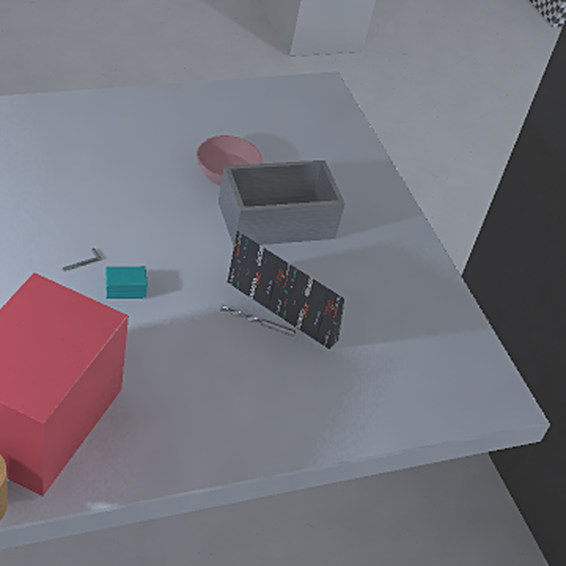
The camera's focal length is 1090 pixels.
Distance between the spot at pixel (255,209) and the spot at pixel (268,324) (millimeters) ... 117 mm
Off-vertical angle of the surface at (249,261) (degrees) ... 0°
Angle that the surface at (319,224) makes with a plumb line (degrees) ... 0°
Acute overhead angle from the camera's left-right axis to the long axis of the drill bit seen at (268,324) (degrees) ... 18°
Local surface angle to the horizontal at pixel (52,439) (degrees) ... 90°
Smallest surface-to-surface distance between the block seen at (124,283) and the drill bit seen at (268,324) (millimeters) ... 70 mm
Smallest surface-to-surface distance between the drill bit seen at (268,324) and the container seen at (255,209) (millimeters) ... 84 mm
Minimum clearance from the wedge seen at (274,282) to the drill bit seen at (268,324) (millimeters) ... 7 mm
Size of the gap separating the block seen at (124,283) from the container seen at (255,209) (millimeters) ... 103 mm
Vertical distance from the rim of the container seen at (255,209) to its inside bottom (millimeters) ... 44 mm
